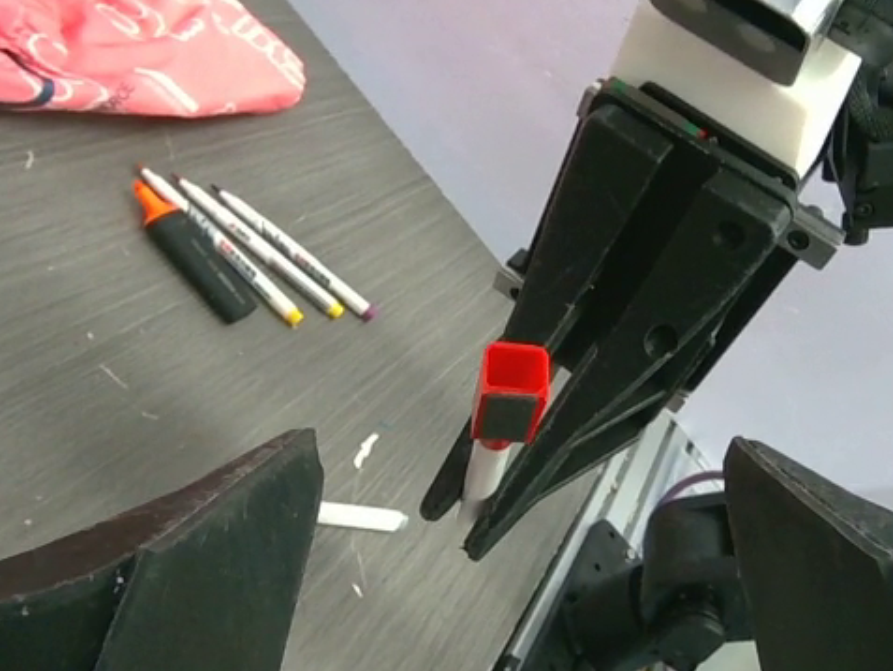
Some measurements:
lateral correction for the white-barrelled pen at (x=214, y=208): left
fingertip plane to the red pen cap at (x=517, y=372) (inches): 0.8
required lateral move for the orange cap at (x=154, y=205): left
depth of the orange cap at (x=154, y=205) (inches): 16.9
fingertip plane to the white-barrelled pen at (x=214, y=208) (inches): 11.4
